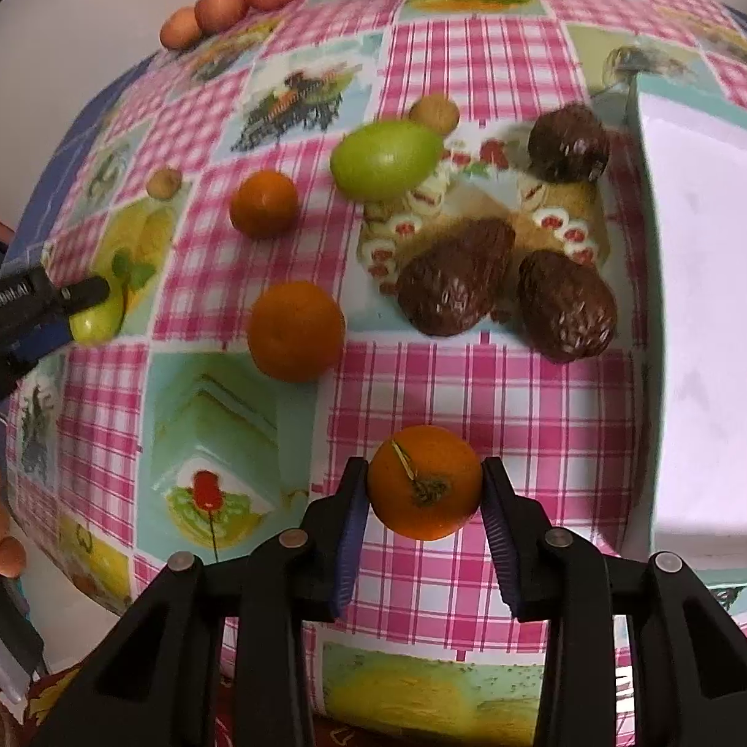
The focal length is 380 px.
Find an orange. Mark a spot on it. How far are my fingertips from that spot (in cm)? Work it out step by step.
Where the fingertips would meet: pixel (423, 475), depth ≈ 12.9 cm
Orange: pixel (294, 322), depth ≈ 12.4 cm
Ahead = object depth − fingertip depth = 12.4 − 12.9 = -0.5 cm
Right of the fingertips ≈ -4.4 cm
Down from the fingertips ≈ -5.3 cm
Distance = √(ahead² + right² + down²) = √((-0.5)² + (-4.4)² + (-5.3)²) = 6.9 cm
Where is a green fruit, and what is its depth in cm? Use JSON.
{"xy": [390, 156], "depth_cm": 13.3}
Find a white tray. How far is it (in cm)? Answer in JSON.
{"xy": [730, 466], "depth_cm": 11.1}
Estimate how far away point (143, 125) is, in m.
0.24
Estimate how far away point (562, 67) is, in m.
0.16
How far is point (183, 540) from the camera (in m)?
0.14
